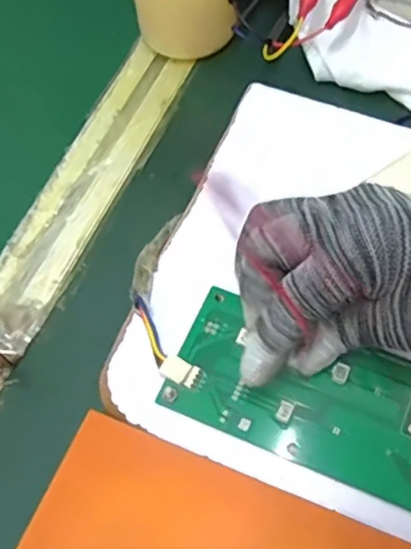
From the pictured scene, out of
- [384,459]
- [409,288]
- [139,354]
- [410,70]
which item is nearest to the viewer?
[409,288]

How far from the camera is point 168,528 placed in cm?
26.4

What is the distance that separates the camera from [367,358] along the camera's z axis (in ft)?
0.936

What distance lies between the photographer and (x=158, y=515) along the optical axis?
0.267 meters

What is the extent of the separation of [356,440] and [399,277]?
8.1cm

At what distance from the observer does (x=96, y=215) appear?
36.4cm

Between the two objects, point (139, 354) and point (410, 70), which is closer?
point (139, 354)

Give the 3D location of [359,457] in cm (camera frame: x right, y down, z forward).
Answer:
(7.0, 8.3, 26.8)

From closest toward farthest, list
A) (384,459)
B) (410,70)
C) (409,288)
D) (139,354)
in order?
(409,288), (384,459), (139,354), (410,70)

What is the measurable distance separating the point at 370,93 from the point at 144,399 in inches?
9.06

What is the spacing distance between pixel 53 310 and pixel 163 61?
0.601 feet

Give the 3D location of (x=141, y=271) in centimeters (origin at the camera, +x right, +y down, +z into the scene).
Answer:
(-3.1, -0.1, 31.7)

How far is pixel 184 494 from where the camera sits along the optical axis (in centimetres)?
27.1

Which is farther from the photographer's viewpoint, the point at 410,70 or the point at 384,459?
the point at 410,70

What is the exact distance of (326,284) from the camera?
9.47 inches

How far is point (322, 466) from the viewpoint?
0.269m

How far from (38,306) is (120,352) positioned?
2.49 inches

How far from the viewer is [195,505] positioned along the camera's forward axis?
0.268 metres

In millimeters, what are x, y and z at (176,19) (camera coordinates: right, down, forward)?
(-16, -157, 390)

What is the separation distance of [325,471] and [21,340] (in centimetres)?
17.0

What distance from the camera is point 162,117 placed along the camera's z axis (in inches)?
15.43

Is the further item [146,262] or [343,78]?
[343,78]
